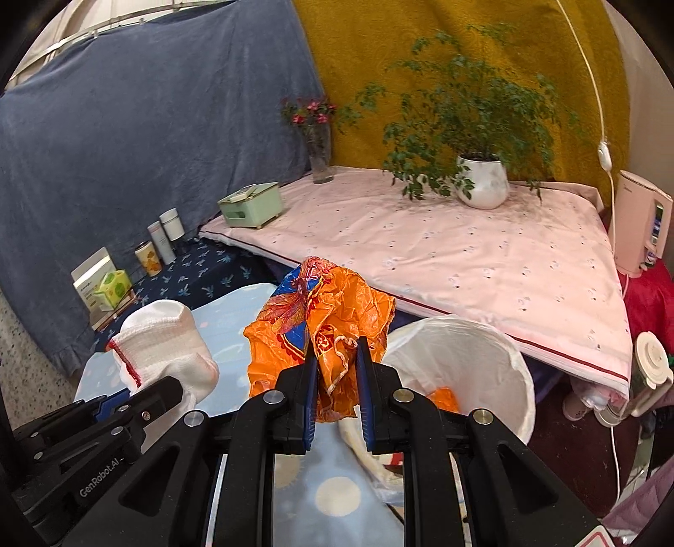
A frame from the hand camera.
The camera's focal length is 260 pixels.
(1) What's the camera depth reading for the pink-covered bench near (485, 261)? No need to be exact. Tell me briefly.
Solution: 434 millimeters.
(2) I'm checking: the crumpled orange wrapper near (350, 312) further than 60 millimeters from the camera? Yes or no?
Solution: Yes
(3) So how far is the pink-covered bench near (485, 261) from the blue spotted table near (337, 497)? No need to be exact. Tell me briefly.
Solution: The distance is about 446 millimeters.
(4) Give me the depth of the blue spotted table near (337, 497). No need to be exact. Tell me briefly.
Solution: 212 millimeters, roughly.
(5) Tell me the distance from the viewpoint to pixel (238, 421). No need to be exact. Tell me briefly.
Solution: It's roughly 65 millimeters from the lens.
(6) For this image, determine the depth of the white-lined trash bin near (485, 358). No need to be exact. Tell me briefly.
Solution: I'd say 341 millimeters.
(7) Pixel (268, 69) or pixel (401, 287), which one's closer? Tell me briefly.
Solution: pixel (401, 287)
